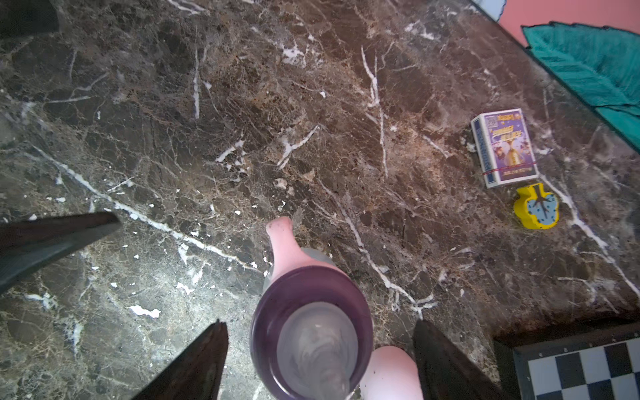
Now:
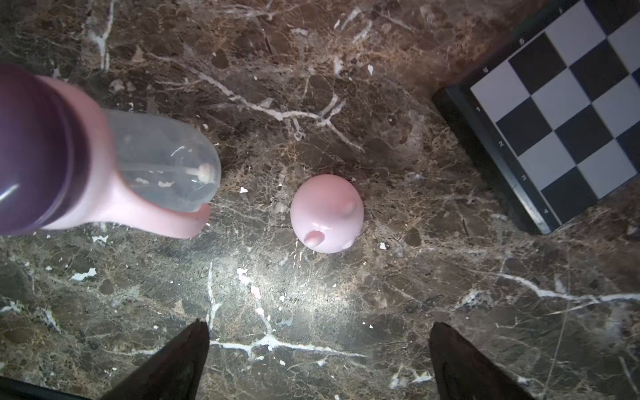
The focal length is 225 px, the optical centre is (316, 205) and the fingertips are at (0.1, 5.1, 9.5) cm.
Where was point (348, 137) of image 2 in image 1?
[429, 330]
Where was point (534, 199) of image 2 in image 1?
out of view
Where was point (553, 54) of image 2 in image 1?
[580, 370]
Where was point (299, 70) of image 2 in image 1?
[416, 261]
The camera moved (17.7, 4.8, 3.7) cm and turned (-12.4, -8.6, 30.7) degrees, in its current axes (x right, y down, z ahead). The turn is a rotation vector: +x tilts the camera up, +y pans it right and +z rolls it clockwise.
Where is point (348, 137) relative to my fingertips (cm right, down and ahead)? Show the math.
Match in image 1: (429, 330)
Lens distortion: small
With the camera's turn undone = (429, 330) rotated by (12.4, 8.6, -30.7) degrees = (504, 200)
Parallax in x = 504 - 348 = 156 px
Pixels from centre = 504 - 316 = 188 px
Depth = (focal length · move right - pixels from centre · move ahead) / parallax = (225 · 17.7 - 188 · 3.7) / 156 = (3982.5 - 695.6) / 156 = 3286.9 / 156 = 21.1 cm
Right of the camera ≈ 3.0 cm
Down from the camera ≈ -6.0 cm
From the fingertips = (right, down, depth) - fingertips = (3.0, -6.0, 21.1) - (0.1, 5.1, 9.5) = (2.9, -11.1, 11.6) cm
Would the fingertips close on that exact spot? no
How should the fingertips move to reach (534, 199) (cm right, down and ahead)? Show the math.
Match in image 1: out of view, so can't triangulate
Estimated depth ≈ 18.4 cm
Right of the camera = (x - centre x) · depth / focal length = (534 - 316) · 18.4 / 225 = 17.8 cm
Down from the camera = (y - centre y) · depth / focal length = (199 - 205) · 18.4 / 225 = -0.5 cm
From the fingertips = (right, down, depth) - fingertips = (17.8, -0.5, 18.4) - (0.1, 5.1, 9.5) = (17.7, -5.6, 8.9) cm
Would the fingertips close on that exact spot? no
